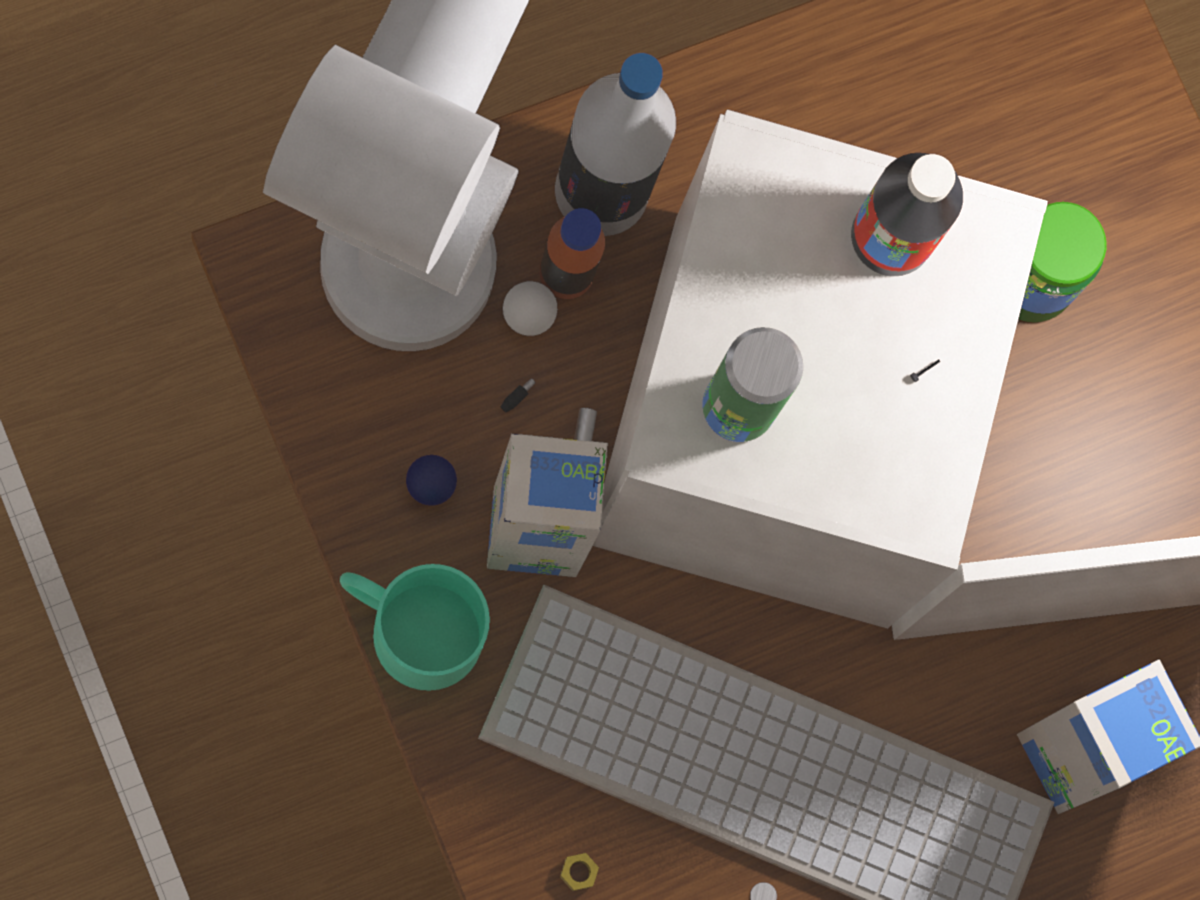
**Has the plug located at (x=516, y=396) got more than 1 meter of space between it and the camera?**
Yes.

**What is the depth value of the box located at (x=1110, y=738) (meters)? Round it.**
2.4

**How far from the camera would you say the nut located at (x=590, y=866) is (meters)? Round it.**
2.6

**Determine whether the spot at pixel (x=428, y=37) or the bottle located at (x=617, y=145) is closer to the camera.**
spot at pixel (x=428, y=37)

